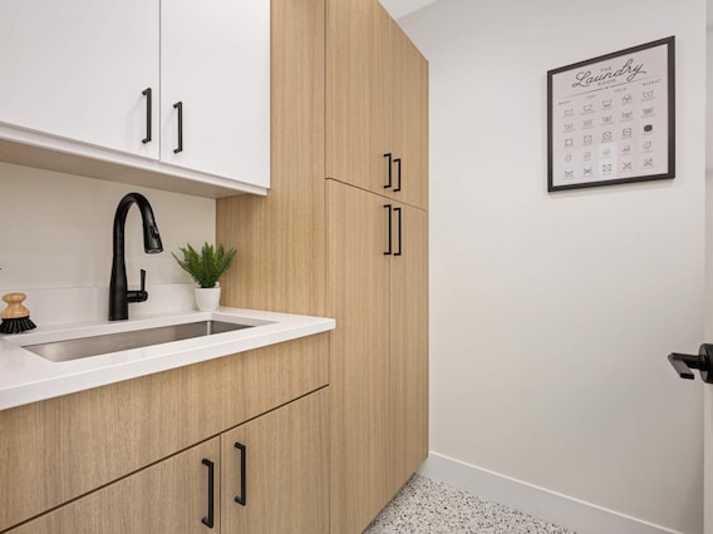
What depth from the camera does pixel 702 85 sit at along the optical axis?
1255 millimetres

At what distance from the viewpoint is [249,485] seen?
96 cm

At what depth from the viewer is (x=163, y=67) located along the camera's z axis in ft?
3.54

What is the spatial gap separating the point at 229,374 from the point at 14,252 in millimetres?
773

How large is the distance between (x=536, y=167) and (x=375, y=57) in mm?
890

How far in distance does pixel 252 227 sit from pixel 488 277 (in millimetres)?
1156

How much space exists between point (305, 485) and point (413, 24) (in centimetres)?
233

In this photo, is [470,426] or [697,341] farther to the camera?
[470,426]

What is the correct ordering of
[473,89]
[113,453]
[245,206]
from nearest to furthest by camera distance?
[113,453], [245,206], [473,89]

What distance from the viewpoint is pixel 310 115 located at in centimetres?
130

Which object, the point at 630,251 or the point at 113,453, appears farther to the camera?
the point at 630,251

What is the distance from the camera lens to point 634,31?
54.7 inches

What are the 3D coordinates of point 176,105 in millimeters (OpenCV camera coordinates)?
(-550, -495, 1105)

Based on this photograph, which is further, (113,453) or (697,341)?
(697,341)

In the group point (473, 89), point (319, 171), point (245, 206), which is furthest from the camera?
point (473, 89)

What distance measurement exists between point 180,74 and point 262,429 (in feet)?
3.61

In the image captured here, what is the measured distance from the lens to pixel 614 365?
1439 mm

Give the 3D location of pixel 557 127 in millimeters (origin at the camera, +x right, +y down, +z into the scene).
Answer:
(917, -637, 1555)

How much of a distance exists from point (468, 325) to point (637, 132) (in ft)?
3.64

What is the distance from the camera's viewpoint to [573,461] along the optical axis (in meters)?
1.53

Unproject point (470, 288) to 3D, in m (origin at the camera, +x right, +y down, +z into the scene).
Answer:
(0.60, 0.11, 1.81)

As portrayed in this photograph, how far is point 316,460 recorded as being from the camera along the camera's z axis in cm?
118

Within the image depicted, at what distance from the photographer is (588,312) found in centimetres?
150
